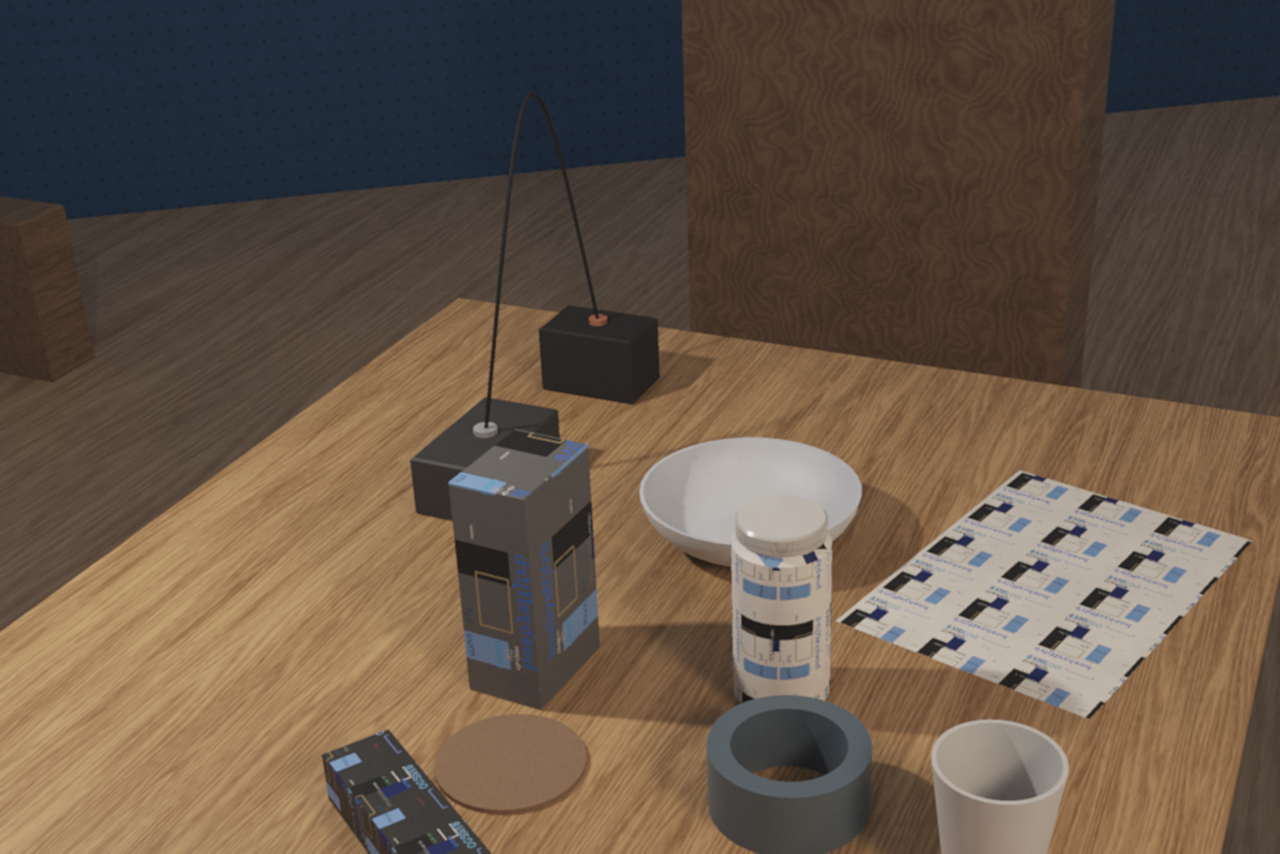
> Checking: how far is the point at column 240, row 758 from my camera right now?
Around 1.165 metres
> Work out how far the box at column 526, row 566 is from the camera's viewpoint.
Around 1.147 metres
> Next: the bowl at column 738, row 477 or the coaster at column 510, row 764, which is closer to the camera?
The coaster
> For my depth test, please say which of the point at column 1100, row 501 and the jar at column 781, row 598 is the farther object.
The point at column 1100, row 501
> Which of the point at column 1011, row 752 and the point at column 975, row 652 is the camera farther from?
The point at column 975, row 652
